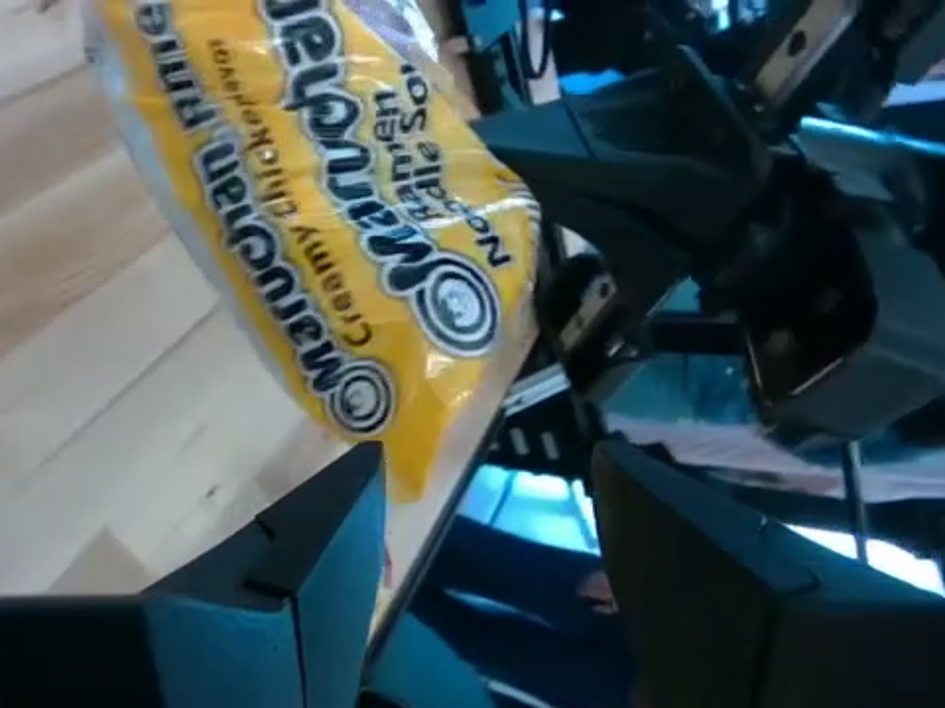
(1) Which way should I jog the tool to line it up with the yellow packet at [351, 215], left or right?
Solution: Left.
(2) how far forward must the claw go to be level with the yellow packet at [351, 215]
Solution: Roughly 1.9 in.
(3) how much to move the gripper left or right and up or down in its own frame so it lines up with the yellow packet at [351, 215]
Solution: Left 1.1 in, up 1.5 in.
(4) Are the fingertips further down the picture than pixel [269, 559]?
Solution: No.
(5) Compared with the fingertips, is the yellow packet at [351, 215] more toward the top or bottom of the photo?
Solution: Top.
